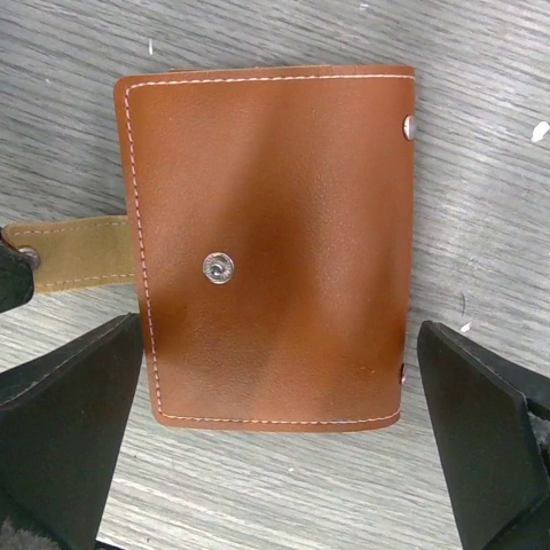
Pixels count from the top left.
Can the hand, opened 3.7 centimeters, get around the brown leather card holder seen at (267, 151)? No
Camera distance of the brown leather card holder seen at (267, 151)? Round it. 13 centimeters
